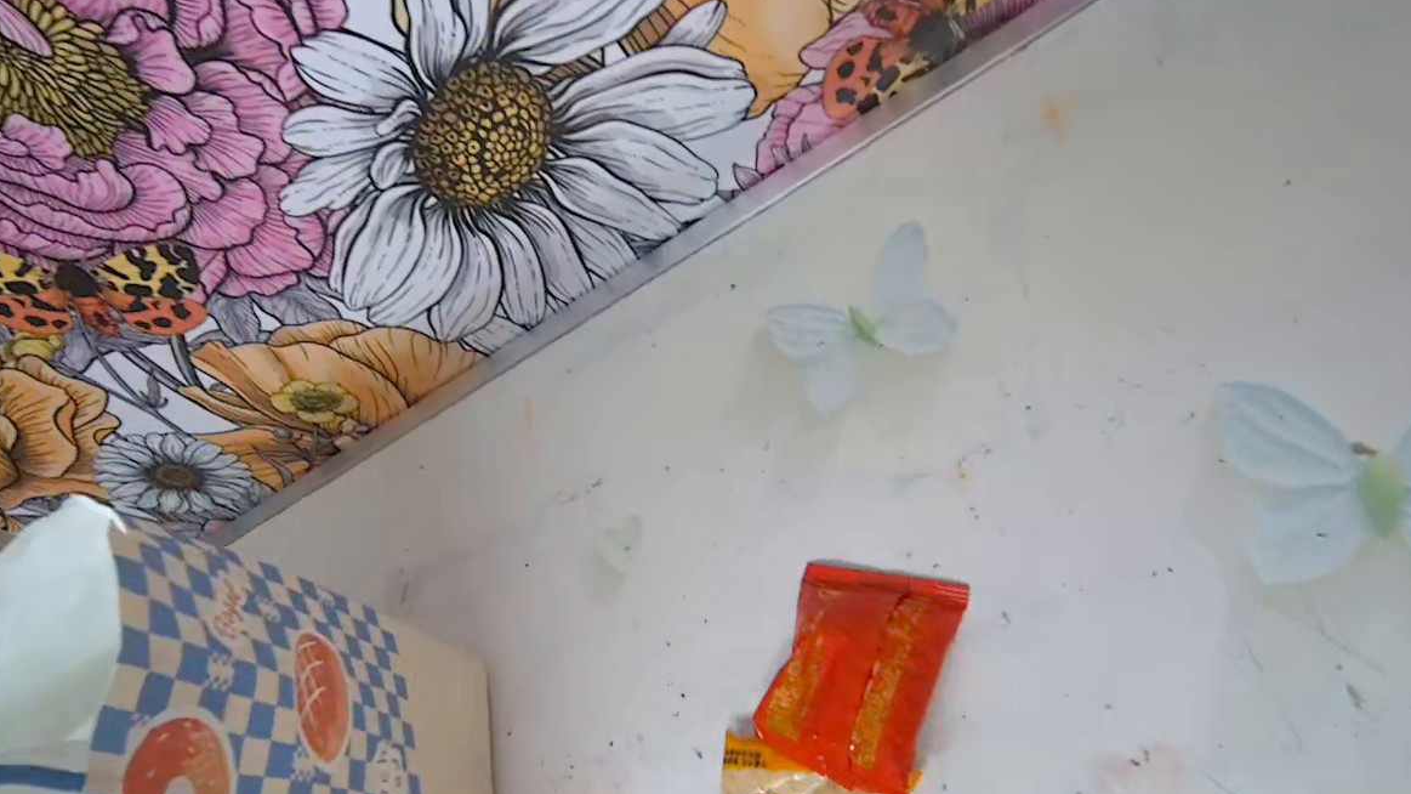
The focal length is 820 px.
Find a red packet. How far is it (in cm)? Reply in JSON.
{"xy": [846, 705], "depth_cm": 35.9}
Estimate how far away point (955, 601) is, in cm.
38.1
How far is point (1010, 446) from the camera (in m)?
0.394
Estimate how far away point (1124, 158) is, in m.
0.411
